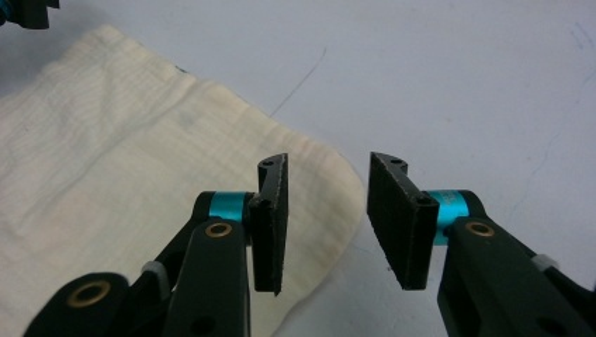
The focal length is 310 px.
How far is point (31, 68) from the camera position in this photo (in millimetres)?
257

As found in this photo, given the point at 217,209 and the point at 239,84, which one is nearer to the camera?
the point at 217,209

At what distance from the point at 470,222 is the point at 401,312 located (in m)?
0.07

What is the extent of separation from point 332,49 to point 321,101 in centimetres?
4.3

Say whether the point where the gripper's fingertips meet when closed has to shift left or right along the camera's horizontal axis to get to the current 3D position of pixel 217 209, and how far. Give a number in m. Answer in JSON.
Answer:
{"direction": "left", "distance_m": 0.030}

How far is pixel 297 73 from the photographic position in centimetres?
19.2

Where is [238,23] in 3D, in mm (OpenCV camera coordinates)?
(-44, -110, 228)

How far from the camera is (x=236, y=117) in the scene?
18.4 centimetres

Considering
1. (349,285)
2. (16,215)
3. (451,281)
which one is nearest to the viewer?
(451,281)

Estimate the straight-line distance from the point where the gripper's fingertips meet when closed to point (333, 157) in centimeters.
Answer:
5.0

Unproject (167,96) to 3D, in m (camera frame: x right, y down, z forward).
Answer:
(-0.087, -0.049, 0.205)

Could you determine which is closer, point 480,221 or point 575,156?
point 480,221

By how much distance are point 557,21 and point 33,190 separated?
1.072 feet

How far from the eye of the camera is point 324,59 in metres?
0.19

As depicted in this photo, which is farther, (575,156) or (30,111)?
(30,111)

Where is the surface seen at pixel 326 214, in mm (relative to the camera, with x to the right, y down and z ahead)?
(14, 21, 145)

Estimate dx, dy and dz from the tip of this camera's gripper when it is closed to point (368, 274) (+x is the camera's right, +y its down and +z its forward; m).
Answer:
(0.022, 0.036, 0.017)

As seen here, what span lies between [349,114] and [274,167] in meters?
0.09

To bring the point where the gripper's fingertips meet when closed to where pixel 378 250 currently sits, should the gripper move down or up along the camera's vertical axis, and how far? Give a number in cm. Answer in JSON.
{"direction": "down", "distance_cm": 2.7}

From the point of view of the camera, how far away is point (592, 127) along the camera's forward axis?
140 mm

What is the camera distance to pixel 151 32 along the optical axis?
24.2 centimetres

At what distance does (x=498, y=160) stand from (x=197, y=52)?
0.20 meters

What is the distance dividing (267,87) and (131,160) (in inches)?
3.72

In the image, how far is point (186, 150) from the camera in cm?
18.0

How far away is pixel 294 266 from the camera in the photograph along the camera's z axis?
0.448 feet

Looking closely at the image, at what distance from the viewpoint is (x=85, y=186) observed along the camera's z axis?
7.17 inches

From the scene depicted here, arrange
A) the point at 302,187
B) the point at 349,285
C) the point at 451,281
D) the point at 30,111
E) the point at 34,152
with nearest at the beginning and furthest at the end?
the point at 451,281 → the point at 349,285 → the point at 302,187 → the point at 34,152 → the point at 30,111
